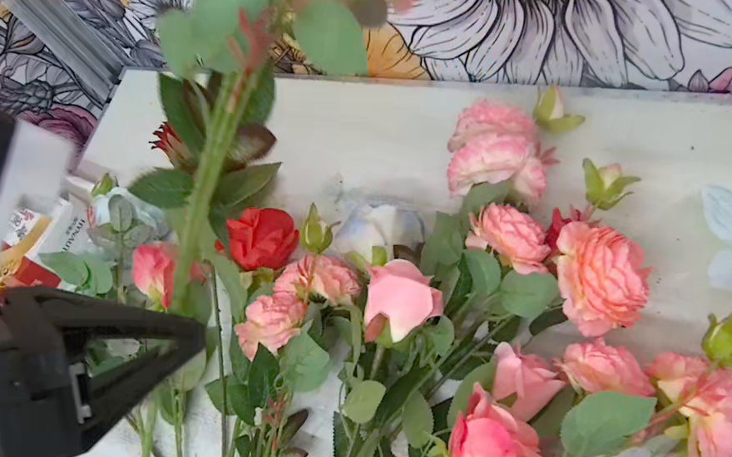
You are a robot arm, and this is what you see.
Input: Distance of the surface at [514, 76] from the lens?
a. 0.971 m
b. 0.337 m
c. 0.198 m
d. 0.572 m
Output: d. 0.572 m
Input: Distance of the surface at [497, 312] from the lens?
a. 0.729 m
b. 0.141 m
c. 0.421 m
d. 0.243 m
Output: c. 0.421 m
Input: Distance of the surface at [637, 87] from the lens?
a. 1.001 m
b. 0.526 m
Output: b. 0.526 m
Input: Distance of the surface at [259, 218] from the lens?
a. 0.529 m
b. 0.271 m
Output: a. 0.529 m
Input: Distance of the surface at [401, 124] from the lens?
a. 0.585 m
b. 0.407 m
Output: a. 0.585 m
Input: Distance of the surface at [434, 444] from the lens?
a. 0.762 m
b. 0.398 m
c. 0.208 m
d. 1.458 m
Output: b. 0.398 m
